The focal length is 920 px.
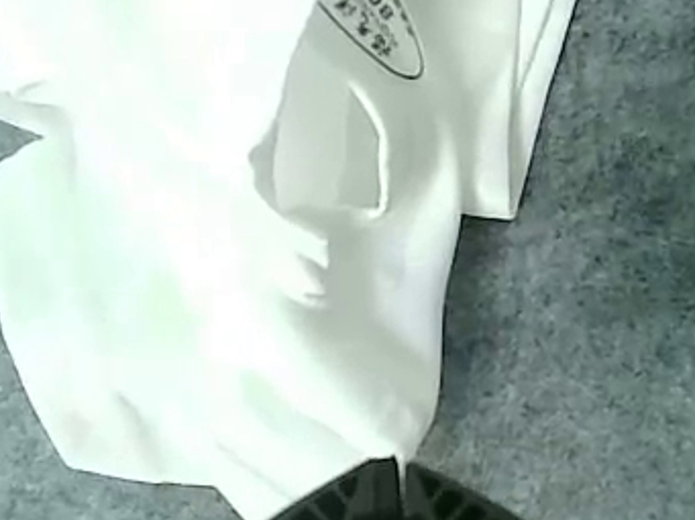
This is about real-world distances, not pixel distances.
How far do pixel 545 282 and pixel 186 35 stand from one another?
0.309ft

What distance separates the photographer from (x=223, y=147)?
145mm

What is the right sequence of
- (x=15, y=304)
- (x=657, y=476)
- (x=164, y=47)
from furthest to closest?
(x=657, y=476), (x=15, y=304), (x=164, y=47)

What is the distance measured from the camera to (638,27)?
192mm

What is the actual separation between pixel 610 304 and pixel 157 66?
0.344 feet

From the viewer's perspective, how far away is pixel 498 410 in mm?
204

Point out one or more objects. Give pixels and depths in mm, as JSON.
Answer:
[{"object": "white shirt", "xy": [255, 162], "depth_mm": 144}]

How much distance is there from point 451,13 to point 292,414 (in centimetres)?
8.8

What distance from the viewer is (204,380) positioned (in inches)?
6.61

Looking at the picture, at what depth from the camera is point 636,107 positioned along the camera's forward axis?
19.3 cm

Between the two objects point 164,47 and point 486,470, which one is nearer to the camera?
point 164,47

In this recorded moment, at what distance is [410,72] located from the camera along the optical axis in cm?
17.4

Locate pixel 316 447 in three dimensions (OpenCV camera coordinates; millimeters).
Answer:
(-6, 34, 167)

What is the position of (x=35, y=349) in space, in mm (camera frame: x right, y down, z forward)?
(-56, 16, 174)

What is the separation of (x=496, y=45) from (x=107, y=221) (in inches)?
3.36

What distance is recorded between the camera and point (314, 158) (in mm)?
158

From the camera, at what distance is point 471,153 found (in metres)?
0.19

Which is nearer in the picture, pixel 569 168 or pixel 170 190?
pixel 170 190
